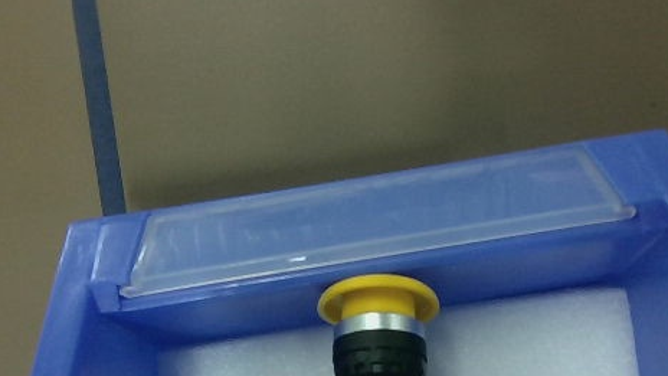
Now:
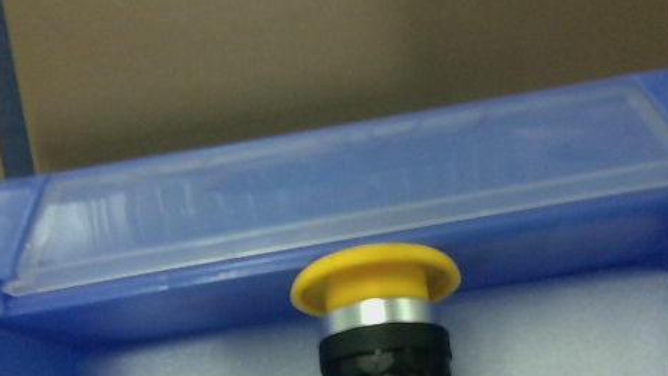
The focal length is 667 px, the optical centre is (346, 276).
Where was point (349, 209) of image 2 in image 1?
[370, 237]
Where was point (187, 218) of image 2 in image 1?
[252, 242]
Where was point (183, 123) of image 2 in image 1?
[242, 171]
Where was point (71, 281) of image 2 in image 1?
[168, 287]
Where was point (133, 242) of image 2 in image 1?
[213, 259]
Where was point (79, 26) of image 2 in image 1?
[165, 97]
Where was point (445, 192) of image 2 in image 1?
[441, 225]
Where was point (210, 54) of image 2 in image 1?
[265, 118]
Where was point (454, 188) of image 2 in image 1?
[447, 222]
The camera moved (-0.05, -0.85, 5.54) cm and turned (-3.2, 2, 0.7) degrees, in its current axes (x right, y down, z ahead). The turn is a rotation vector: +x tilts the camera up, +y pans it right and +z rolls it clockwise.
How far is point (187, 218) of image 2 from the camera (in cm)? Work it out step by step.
Match in image 1: (252, 242)
Lens distortion: small
Corrected for the turn = (252, 242) rotated by (3.2, -2, -0.7) degrees = (227, 206)
Parallax in x = 227 - 187 = 40 px
Pixels from centre = 227 - 346 = -119 px
Depth = (focal length * move right - pixels from centre * move ahead) / parallax = (667 * (-0.05) - (-119) * 5.54) / 40 = (-33.35 - (-659.26)) / 40 = 625.91 / 40 = 15.6 cm
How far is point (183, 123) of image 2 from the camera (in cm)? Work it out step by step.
Match in image 1: (242, 171)
Lens distortion: small
Corrected for the turn = (242, 171) rotated by (3.2, -2, -0.7) degrees = (215, 133)
Parallax in x = 215 - 183 = 32 px
Pixels from centre = 215 - 346 = -131 px
Depth = (focal length * move right - pixels from centre * move ahead) / parallax = (667 * (-0.05) - (-131) * 5.54) / 32 = (-33.35 - (-725.74)) / 32 = 692.39 / 32 = 21.6 cm
